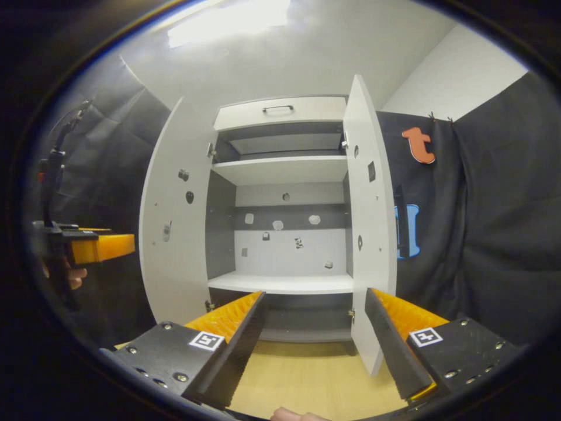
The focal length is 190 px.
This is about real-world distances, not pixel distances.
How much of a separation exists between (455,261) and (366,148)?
0.949 metres

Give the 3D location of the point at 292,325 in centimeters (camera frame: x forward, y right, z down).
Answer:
(66.3, 2.7, 55.4)

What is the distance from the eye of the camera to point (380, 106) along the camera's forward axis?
6.719ft

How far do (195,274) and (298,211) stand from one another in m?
0.516

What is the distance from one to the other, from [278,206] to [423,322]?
2.593 ft

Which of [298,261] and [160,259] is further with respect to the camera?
[298,261]

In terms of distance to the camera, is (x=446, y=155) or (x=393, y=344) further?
(x=446, y=155)

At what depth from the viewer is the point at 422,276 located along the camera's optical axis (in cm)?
71.9

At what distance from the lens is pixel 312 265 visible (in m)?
0.774

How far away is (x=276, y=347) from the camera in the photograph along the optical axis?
56.9 centimetres

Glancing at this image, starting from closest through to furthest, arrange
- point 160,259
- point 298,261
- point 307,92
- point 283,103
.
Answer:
1. point 160,259
2. point 283,103
3. point 298,261
4. point 307,92

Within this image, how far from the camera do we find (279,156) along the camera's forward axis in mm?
840

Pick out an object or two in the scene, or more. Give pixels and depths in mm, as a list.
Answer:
- cabinet (281, 169): 671 mm

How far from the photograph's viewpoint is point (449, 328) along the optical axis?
46mm

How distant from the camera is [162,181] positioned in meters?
0.389

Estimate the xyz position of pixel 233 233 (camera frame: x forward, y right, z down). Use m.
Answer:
(0.835, -0.217, 0.114)

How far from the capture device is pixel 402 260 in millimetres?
767

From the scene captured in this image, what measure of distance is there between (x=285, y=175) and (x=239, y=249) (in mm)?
435
